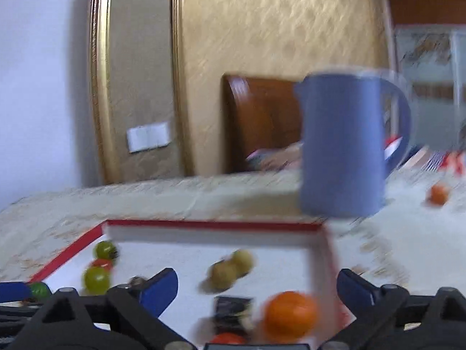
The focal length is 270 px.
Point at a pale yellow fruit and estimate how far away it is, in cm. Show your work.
Location: (243, 261)
Endpoints: (237, 250), (248, 273)
Size in pixels = sqrt((248 - 237)^2 + (273 - 250)^2) = 25 px
True size: about 2.6 cm
Distance = focal length * true size / size in pixels = 270 * 2.6 / 25 = 28.1 cm
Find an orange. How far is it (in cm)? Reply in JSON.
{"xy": [291, 314], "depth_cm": 18.6}
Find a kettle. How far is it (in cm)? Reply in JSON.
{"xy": [347, 169], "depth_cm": 39.1}
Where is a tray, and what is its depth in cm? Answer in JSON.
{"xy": [293, 254], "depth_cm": 31.4}
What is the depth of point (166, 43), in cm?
93.8
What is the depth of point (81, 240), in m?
0.311
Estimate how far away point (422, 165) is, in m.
1.550
